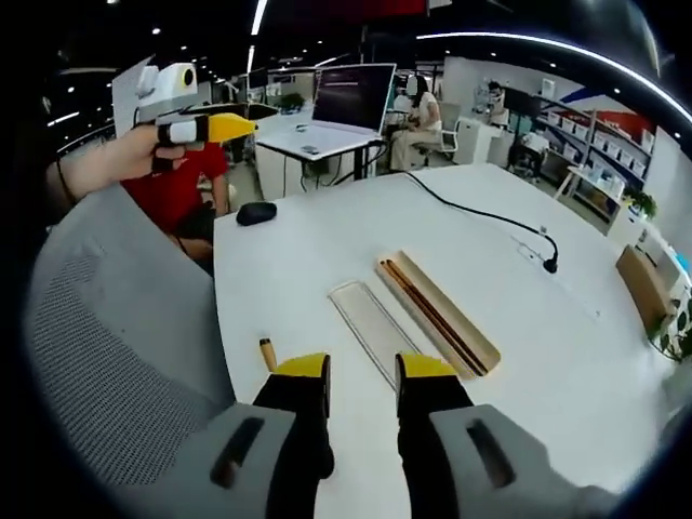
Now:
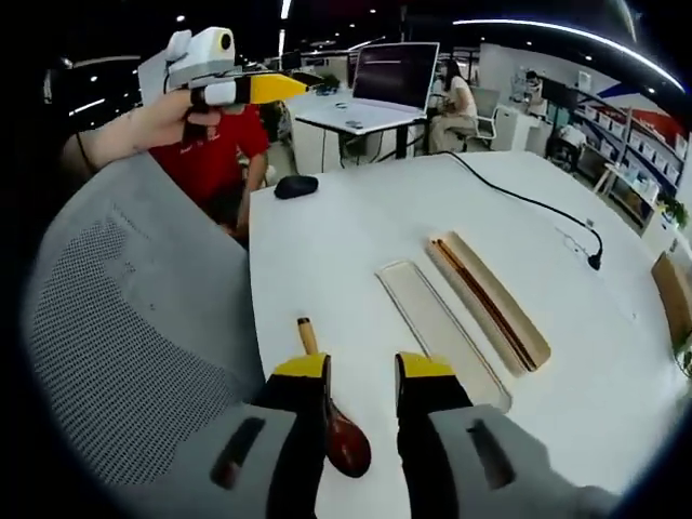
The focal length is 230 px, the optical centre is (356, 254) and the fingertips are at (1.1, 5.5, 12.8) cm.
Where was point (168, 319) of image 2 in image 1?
[141, 340]
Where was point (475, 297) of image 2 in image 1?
[422, 312]
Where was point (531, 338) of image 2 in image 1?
[480, 346]
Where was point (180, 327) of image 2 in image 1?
[152, 346]
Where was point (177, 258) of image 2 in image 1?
[149, 286]
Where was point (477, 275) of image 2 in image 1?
[424, 291]
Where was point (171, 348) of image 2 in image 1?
[144, 367]
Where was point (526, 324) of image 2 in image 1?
[474, 334]
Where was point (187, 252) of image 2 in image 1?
[157, 280]
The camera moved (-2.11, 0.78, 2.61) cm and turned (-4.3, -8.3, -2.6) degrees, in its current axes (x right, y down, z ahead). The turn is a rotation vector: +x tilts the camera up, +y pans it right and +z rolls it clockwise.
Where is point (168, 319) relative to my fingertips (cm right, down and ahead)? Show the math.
Same point in image 1: (141, 340)
Lens distortion: too large to triangulate
Depth by eye ~ 15.1 cm
Right of the camera ~ -17.4 cm
Down from the camera ~ 6.0 cm
Offset = (right, down, depth) - fingertips = (-17.4, 6.0, 15.1) - (1.1, 5.5, 12.8) = (-18.5, 0.5, 2.3) cm
Would the fingertips close on that exact spot? no
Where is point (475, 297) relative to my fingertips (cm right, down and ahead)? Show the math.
Same point in image 1: (422, 312)
Lens distortion: too large to triangulate
Depth by eye ~ 26.3 cm
Right of the camera ~ 15.2 cm
Down from the camera ~ 5.6 cm
Offset = (right, down, depth) - fingertips = (15.2, 5.6, 26.3) - (1.1, 5.5, 12.8) = (14.1, 0.1, 13.5) cm
Would the fingertips close on that exact spot? no
